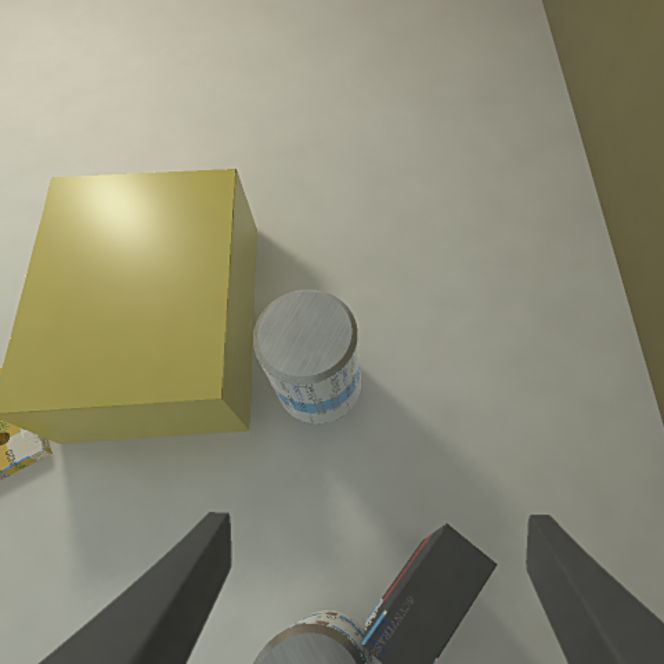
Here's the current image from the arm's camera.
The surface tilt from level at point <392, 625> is 0 degrees.
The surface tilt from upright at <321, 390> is 0 degrees.
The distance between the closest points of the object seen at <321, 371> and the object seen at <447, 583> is 12 cm.
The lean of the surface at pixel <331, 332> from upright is 90 degrees.
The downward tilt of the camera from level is 64 degrees.
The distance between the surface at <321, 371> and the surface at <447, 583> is 15 cm.
